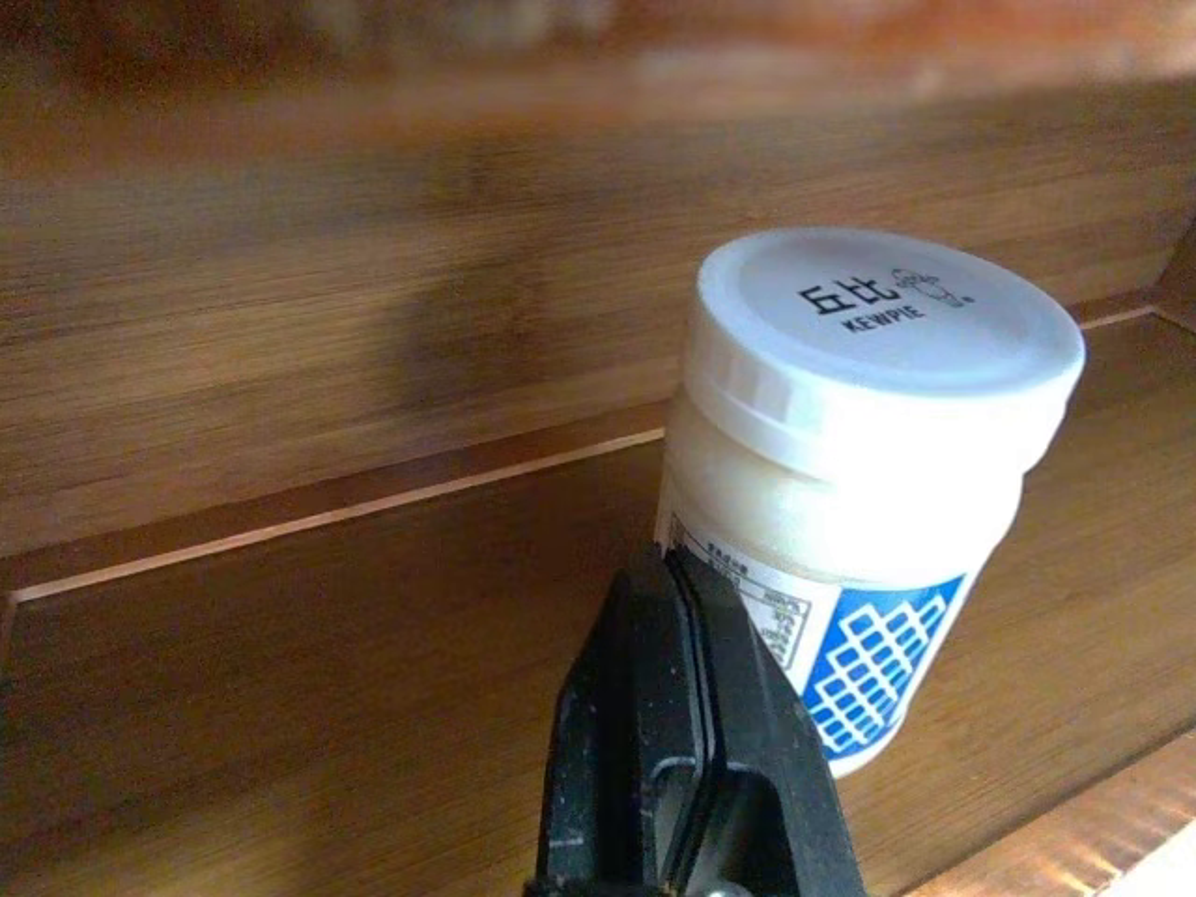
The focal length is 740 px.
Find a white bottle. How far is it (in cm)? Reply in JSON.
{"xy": [873, 393], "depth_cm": 8.5}
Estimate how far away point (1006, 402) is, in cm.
8.6
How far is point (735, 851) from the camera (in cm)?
6.7
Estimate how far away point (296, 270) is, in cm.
16.9
